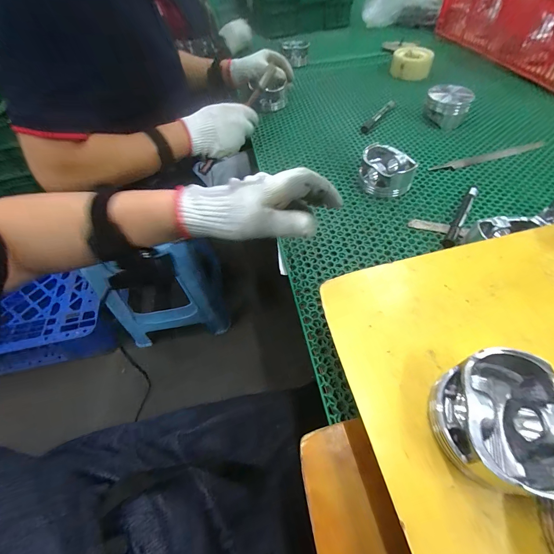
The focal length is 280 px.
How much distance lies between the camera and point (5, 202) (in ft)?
0.89

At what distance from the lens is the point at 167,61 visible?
26.77 inches

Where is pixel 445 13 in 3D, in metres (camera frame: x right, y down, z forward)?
(0.509, -0.792, 0.830)

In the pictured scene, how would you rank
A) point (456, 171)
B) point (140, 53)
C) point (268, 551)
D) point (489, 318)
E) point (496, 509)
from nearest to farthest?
point (496, 509) < point (489, 318) < point (268, 551) < point (456, 171) < point (140, 53)

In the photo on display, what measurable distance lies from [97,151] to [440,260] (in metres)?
0.48

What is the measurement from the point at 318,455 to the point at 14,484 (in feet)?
0.72

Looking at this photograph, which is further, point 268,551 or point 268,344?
point 268,344

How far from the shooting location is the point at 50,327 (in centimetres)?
94.3

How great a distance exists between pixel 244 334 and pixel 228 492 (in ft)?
2.34

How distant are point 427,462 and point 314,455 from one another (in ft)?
0.32

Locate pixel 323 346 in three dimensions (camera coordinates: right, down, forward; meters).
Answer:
(0.054, 0.080, 0.323)

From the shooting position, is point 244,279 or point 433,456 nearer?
point 433,456

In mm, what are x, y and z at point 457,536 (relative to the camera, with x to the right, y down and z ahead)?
(120, 172, 185)

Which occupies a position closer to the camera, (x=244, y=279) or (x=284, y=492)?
(x=284, y=492)

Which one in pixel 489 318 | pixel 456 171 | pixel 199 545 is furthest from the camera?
pixel 456 171

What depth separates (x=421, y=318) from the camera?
272mm

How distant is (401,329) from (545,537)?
0.521 feet

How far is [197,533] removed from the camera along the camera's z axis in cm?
33.4

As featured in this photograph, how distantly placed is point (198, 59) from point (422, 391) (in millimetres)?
791

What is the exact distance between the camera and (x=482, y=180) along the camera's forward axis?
1.534 ft

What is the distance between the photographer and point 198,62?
2.165 ft

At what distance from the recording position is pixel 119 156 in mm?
429

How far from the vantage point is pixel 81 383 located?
38.14 inches
